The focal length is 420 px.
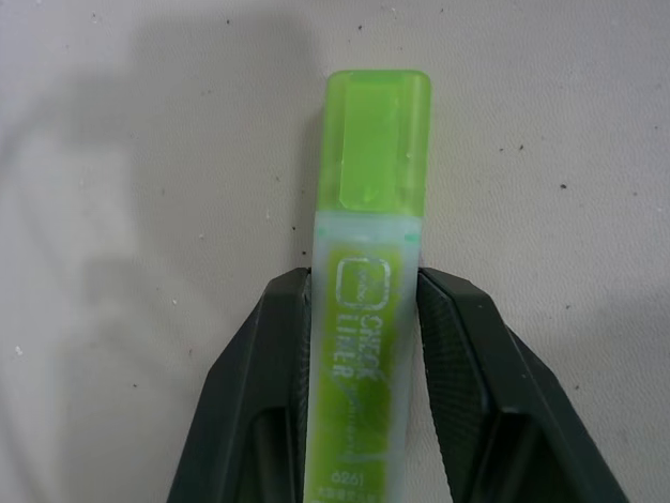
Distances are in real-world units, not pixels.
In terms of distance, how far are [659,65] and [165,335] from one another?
14.3 cm

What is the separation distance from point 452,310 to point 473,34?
0.07 m

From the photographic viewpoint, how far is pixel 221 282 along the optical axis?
113 mm

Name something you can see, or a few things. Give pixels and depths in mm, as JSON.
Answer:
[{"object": "light-green highlighter", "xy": [370, 283], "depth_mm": 91}]

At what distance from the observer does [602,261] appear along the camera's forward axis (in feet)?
0.32

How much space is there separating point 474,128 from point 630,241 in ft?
0.15

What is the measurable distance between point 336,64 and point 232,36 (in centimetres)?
3.4

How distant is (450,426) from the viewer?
0.07m

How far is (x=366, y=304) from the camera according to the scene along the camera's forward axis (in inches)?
3.56

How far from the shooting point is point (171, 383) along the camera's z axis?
0.387 ft

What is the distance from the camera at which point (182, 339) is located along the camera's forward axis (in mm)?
117

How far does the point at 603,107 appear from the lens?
0.10m

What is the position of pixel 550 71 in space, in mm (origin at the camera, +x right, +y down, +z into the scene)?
(52, -44, 101)

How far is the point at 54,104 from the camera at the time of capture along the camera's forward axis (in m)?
0.13

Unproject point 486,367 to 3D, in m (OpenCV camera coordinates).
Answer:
(0.023, 0.018, 0.064)
